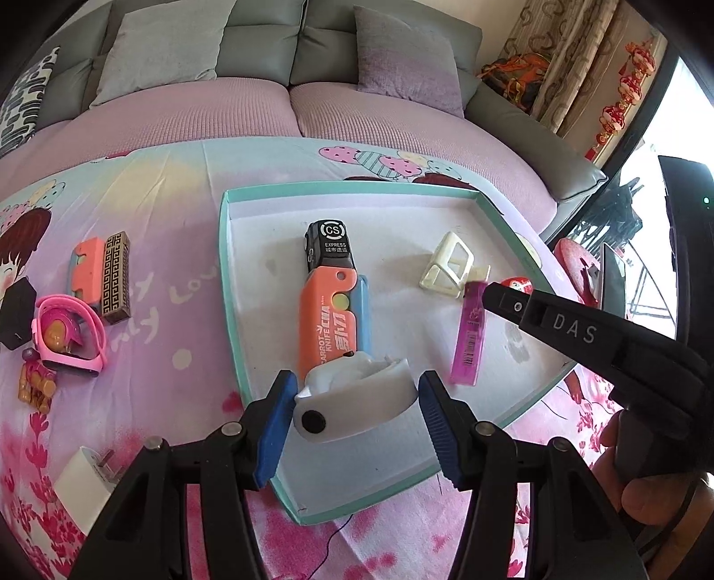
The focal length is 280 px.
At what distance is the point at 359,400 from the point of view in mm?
102

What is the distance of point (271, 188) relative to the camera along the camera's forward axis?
0.20m

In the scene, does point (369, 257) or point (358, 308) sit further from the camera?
point (369, 257)

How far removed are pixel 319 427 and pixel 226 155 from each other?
1.040 ft

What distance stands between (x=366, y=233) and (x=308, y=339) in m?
0.13

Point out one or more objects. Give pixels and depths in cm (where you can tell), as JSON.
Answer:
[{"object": "black toy car", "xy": [329, 243], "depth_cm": 18.2}, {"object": "black button", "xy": [314, 421], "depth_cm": 10.0}, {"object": "teal-rimmed tray", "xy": [232, 285]}, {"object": "white charger plug", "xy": [87, 480]}, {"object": "orange carrot knife", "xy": [330, 316], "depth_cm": 14.9}, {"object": "pink watch", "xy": [67, 333]}]

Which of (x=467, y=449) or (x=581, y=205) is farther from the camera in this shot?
(x=581, y=205)

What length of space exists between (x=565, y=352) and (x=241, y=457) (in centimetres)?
10.4

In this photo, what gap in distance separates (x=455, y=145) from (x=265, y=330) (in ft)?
1.91

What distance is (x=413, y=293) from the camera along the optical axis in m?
0.21

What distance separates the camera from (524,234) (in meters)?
0.33

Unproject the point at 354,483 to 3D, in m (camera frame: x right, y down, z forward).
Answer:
(-0.001, 0.101, 0.133)

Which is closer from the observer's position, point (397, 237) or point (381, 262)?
point (381, 262)

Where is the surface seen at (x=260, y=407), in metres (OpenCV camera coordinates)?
(-0.033, 0.035, 0.087)

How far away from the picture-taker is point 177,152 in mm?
252

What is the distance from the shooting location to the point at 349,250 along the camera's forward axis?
184mm

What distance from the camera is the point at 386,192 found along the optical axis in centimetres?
25.4

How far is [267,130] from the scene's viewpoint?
367mm
